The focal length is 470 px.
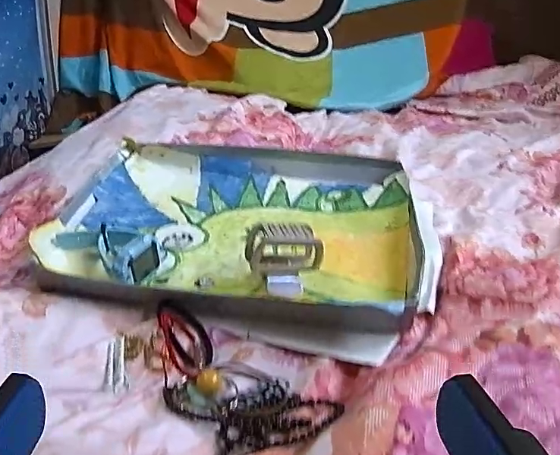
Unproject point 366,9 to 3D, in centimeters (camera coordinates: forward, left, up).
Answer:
(140.1, -29.4, 71.3)

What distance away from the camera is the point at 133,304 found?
0.386 metres

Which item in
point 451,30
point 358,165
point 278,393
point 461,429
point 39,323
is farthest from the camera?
point 451,30

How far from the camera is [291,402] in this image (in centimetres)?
31.0

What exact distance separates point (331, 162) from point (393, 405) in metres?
0.339

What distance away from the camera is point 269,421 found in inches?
11.63

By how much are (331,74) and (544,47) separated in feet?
3.124

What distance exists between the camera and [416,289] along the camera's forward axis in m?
0.366

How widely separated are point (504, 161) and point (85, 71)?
51.14 inches

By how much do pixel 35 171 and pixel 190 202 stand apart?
0.293m

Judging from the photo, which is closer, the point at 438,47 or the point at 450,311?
the point at 450,311

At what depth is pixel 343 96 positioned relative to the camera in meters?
1.284

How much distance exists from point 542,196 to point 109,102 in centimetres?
124.7

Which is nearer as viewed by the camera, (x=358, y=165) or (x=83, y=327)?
(x=83, y=327)

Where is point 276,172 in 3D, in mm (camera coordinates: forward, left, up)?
(567, 4, 67)

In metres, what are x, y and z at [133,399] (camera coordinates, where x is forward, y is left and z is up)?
(0.303, 0.102, -0.122)

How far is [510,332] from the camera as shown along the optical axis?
0.314 meters

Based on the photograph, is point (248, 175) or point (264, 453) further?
point (248, 175)

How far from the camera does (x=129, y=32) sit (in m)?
1.385

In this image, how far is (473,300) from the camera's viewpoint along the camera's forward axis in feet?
1.228

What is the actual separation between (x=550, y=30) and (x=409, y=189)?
5.280 feet

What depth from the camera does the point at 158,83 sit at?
1362 mm

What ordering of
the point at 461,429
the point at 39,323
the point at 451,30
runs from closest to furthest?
1. the point at 461,429
2. the point at 39,323
3. the point at 451,30
